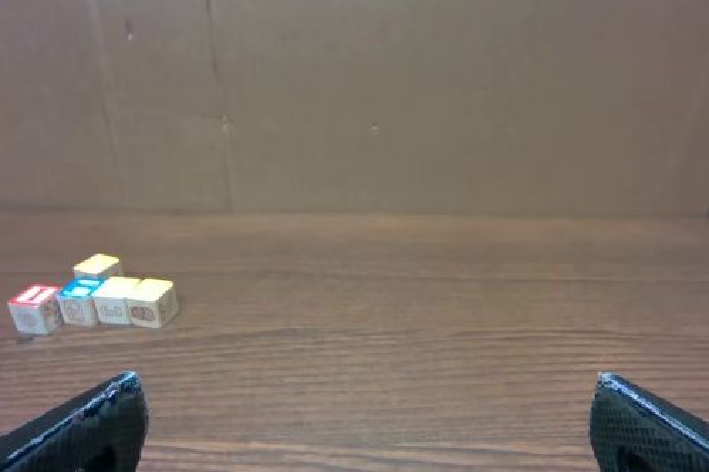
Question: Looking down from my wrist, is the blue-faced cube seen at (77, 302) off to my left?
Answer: Yes.

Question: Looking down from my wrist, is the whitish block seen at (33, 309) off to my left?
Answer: Yes.

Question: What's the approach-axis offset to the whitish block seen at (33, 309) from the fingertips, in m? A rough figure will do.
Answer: 0.25 m.

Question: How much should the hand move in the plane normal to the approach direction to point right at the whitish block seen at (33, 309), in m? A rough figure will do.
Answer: Left by 0.28 m; down by 0.15 m.

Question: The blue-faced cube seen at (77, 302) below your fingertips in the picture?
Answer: No.

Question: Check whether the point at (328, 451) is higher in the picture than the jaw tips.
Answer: No.

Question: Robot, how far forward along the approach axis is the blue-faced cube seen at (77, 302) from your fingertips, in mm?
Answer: 262 mm.

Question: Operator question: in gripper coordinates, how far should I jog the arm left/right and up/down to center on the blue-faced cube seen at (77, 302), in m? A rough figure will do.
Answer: Left by 0.25 m; down by 0.15 m.

